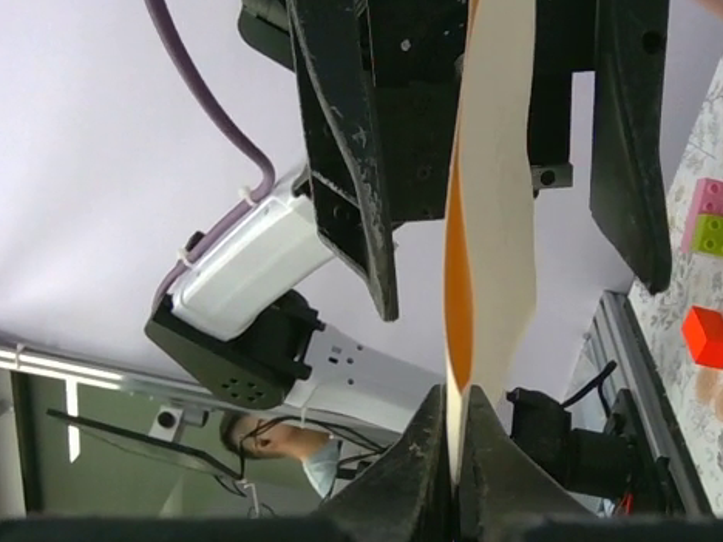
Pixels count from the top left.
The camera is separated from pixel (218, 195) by ninety centimetres.
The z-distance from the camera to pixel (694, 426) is fifty-one centimetres.
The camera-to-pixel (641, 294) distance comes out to seventy-two centimetres.
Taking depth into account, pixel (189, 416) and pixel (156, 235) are twenty-eight centimetres apart.
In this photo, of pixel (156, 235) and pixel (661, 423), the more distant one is pixel (156, 235).
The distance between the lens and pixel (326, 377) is fifty-four centimetres.
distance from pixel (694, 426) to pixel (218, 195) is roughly sixty-four centimetres
